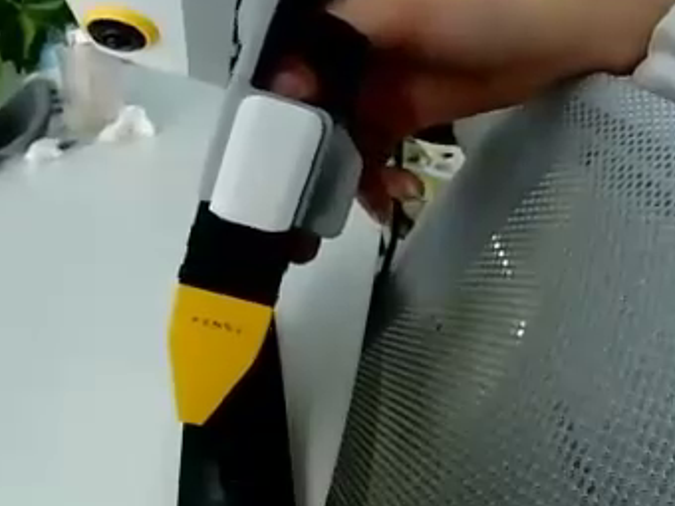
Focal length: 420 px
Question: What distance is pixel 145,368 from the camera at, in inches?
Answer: 6.5 in

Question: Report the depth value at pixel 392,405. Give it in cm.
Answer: 17.2 cm

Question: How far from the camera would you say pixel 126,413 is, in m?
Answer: 0.142 m

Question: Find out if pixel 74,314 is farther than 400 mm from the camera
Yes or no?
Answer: no

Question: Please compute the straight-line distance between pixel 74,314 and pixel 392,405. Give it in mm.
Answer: 165 mm

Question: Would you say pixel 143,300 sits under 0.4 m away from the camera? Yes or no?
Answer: yes

